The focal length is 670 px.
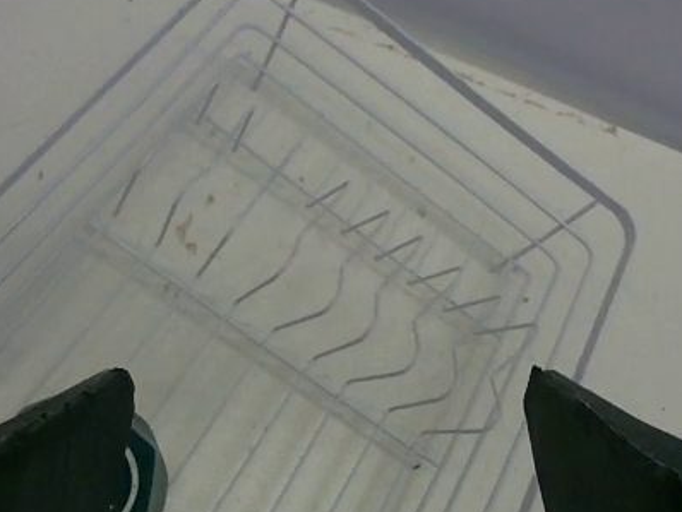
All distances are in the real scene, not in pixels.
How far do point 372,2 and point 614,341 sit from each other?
1.156ft

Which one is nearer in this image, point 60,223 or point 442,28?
point 60,223

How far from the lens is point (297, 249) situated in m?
0.475

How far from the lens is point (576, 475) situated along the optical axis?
0.113 m

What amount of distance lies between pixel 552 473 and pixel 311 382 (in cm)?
32.7

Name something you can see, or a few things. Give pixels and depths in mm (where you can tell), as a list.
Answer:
- see-through dish rack (317, 459)
- dark teal mug (139, 483): 260 mm

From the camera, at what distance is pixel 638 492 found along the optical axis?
9.1 cm

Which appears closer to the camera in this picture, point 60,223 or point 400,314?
point 60,223

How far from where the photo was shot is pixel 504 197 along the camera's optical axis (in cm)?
55.9

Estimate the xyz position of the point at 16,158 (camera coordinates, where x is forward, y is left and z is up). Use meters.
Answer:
(0.431, 0.205, 0.061)

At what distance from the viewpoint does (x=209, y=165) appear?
47.6cm

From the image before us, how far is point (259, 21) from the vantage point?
53.7 cm

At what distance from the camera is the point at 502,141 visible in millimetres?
581

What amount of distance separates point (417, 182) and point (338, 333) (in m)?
0.146

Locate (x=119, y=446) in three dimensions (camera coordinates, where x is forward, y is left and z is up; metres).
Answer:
(0.140, 0.047, -0.040)

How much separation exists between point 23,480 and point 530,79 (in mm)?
602

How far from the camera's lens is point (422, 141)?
55.0 cm
